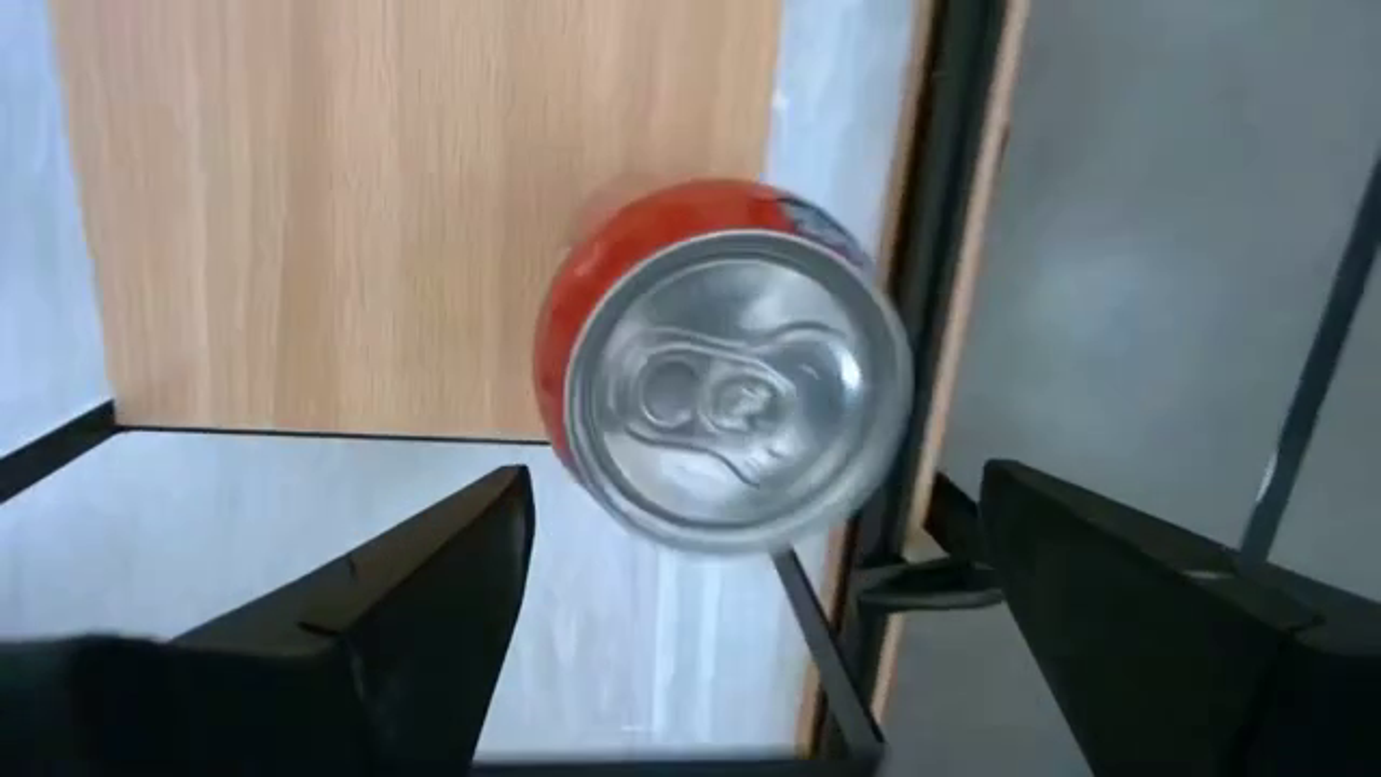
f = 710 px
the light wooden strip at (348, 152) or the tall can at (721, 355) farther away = light wooden strip
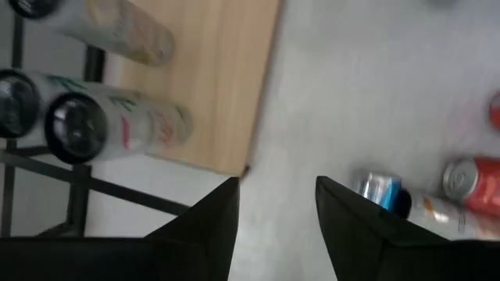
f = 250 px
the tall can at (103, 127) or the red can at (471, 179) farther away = red can
